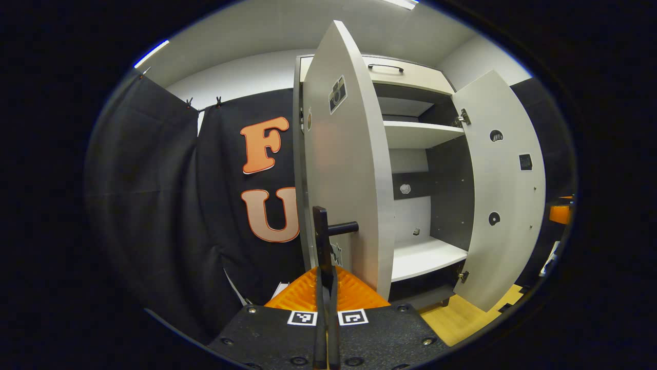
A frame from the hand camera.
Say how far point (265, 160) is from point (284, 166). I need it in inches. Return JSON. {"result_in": 4.3}
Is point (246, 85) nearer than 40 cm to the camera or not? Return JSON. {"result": false}
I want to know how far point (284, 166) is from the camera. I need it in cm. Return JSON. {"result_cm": 78.6}
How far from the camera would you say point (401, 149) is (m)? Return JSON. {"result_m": 0.645}
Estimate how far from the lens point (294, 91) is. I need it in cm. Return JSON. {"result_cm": 35.2}
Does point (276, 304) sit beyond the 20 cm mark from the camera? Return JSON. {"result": false}
